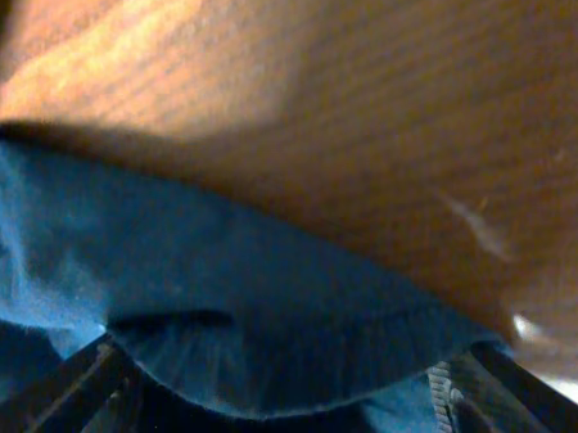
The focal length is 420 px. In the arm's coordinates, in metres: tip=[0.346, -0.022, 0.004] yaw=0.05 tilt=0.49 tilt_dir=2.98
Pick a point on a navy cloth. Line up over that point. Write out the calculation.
Navy cloth: at (262, 305)
Where the gripper would land: (283, 353)
Gap right in the picture ≈ -0.005 m
Gap up in the picture ≈ 0.010 m
Picture right, in the arm's axes = (cos(yaw), sin(yaw)) = (cos(0.05), sin(0.05)) = (0.999, 0.050)
Picture up, in the arm's axes = (-sin(yaw), cos(yaw)) = (-0.050, 0.999)
Move = gap right * picture right + gap up * picture up = -0.005 * (0.999, 0.050) + 0.010 * (-0.050, 0.999) = (-0.005, 0.010) m
Target = tip + move = (0.346, -0.022) + (-0.005, 0.010) = (0.341, -0.012) m
Distance to move = sqrt((-0.005)^2 + 0.010^2) = 0.011 m
Lined up already (within 0.02 m)? 0.011 < 0.02, so yes
